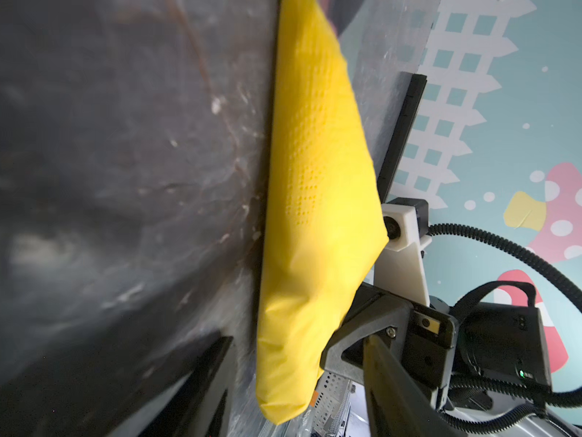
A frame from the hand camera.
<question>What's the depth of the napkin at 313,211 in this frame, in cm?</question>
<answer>That's 8.5cm.</answer>
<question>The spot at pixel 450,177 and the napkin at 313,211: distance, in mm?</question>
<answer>It comes to 582mm.</answer>
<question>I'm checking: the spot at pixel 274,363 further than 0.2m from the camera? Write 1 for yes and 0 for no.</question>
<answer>0</answer>
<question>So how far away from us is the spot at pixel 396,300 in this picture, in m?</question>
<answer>Around 0.200m.</answer>
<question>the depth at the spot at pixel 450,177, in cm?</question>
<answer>Looks like 54.0cm.</answer>
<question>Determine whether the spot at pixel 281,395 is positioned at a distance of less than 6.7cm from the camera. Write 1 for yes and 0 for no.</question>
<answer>0</answer>
